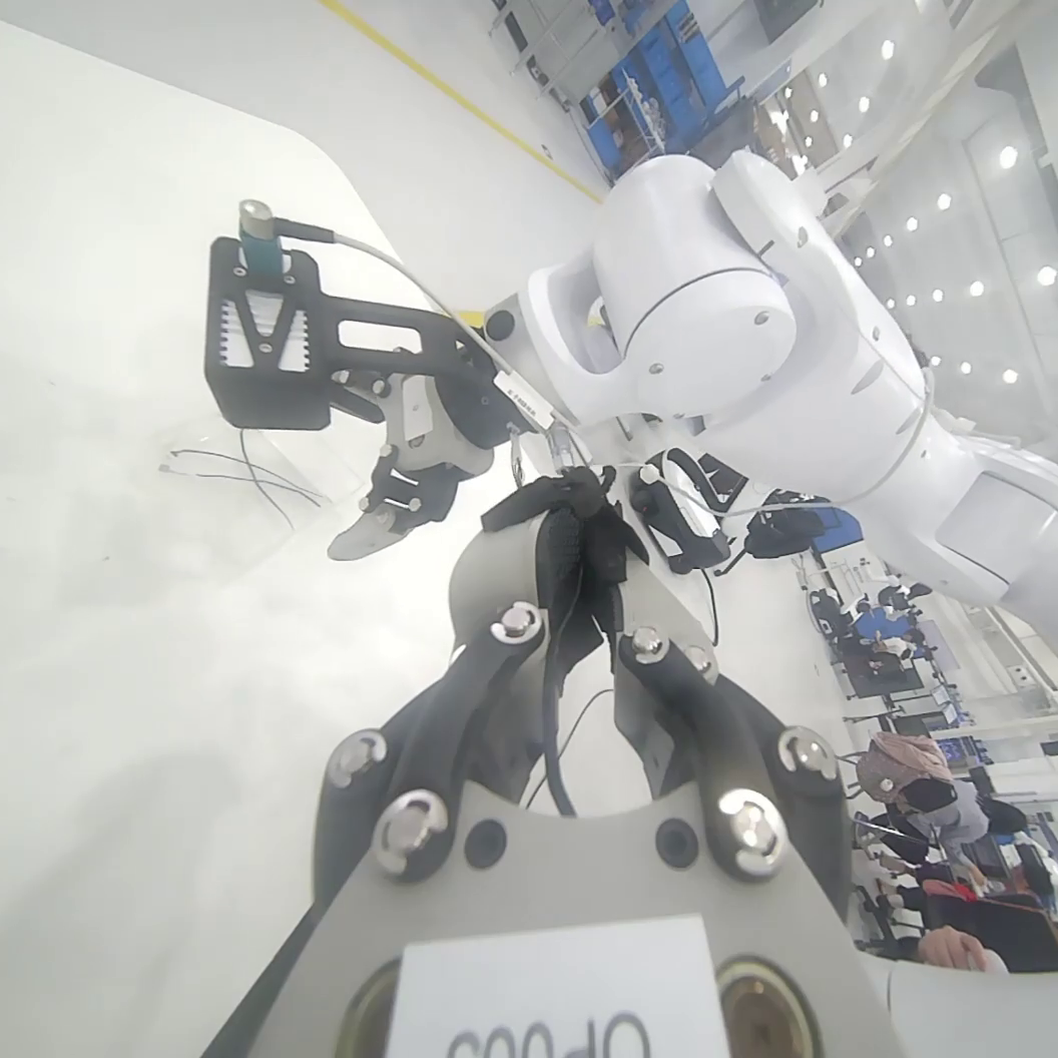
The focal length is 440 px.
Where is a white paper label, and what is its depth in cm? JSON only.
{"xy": [619, 990], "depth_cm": 4.6}
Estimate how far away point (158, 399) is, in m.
0.305
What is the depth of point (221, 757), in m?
0.265
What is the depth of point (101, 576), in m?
0.252
